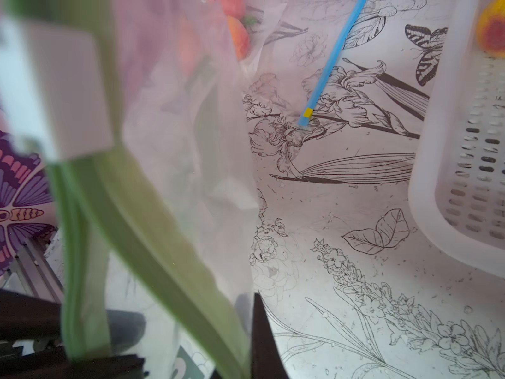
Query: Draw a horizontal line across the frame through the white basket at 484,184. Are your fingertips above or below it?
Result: below
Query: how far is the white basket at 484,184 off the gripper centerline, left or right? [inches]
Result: right 8.9 in
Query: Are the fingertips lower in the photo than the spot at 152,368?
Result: no
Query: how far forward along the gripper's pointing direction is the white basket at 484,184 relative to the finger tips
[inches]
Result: 4.9 in
